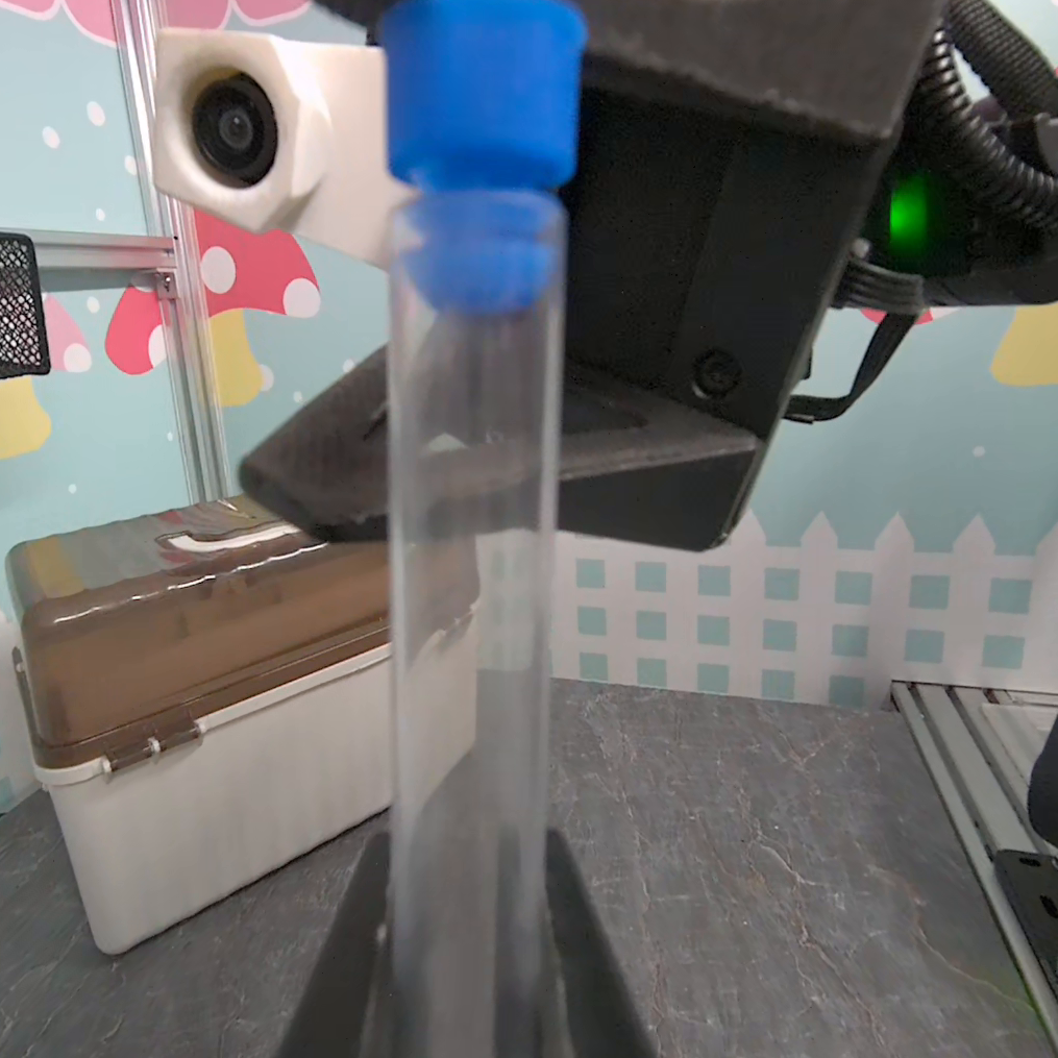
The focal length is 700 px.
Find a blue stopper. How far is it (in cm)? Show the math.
Location: (473, 117)
Edges: (388, 86), (579, 86)
Apparent span = 579 − 388 = 191 px
Real span ≈ 1.7 cm
Distance = focal length × real span ÷ apparent span = 700 × 1.7 ÷ 191 = 6.2 cm
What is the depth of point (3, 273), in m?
0.442
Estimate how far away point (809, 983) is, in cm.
38.3
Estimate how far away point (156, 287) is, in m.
0.790
